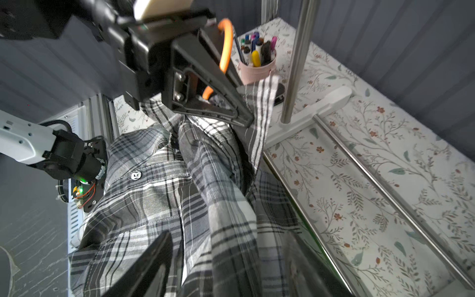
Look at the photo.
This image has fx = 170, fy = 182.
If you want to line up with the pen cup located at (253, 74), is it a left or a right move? Right.
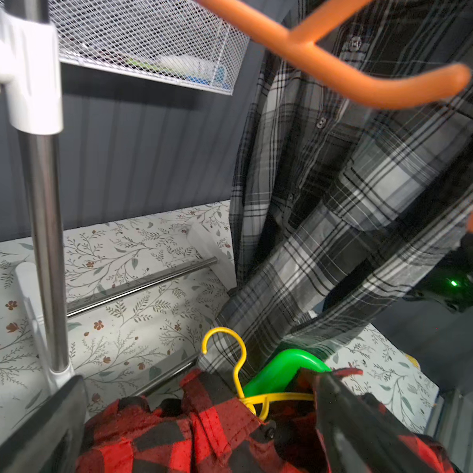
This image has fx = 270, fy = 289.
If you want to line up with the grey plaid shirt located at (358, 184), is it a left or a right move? Right.
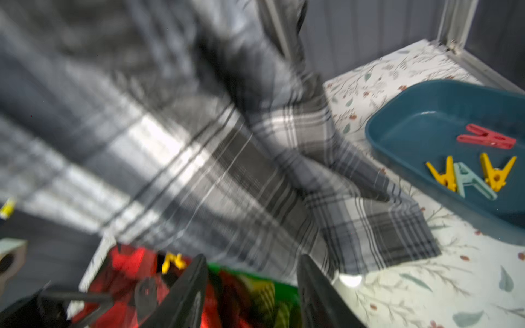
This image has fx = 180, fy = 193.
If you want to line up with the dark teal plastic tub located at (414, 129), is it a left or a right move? Right.
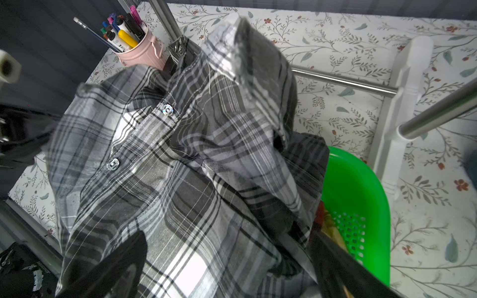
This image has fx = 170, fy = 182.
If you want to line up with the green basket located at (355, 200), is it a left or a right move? Right.
